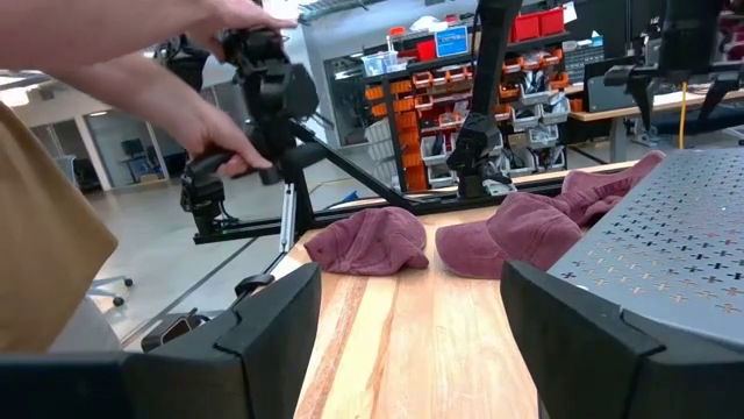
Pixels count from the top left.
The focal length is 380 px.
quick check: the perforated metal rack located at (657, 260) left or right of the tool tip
Right
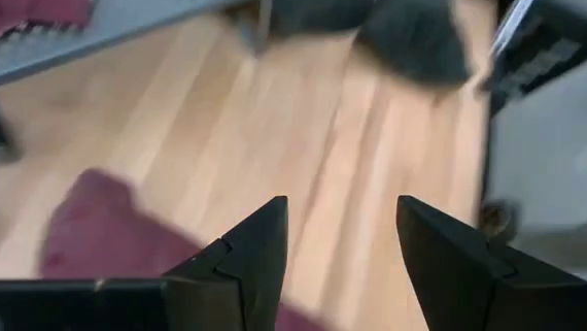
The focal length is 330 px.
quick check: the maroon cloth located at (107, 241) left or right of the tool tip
Left
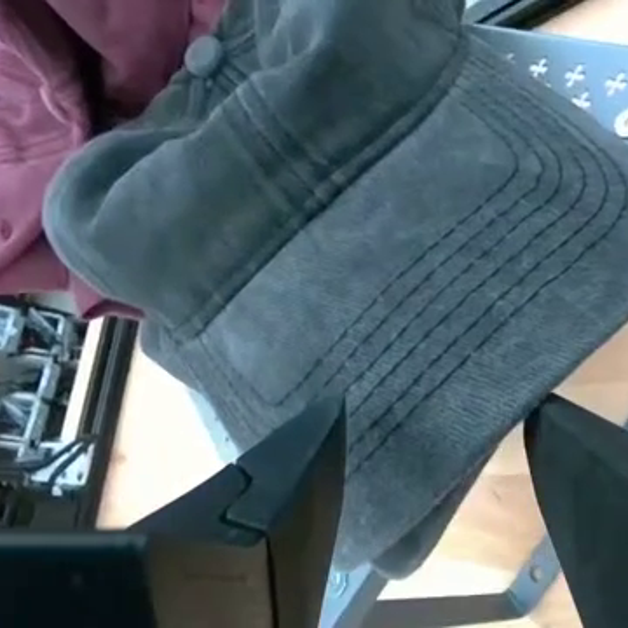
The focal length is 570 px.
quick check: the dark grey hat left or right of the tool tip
Left
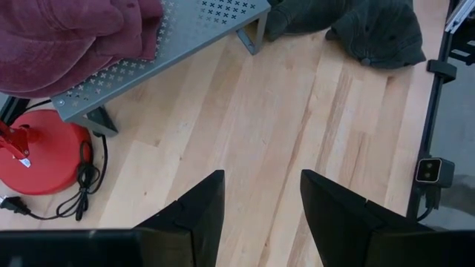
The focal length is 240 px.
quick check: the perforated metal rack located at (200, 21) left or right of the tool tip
Left
